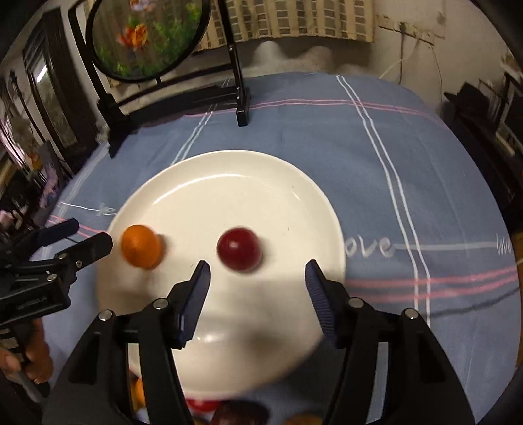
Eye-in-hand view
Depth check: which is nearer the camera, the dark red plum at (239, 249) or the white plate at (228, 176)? The dark red plum
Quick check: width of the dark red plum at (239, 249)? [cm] 3.7 cm
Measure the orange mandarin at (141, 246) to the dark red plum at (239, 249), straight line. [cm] 10.4 cm
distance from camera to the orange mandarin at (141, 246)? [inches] 6.8 in
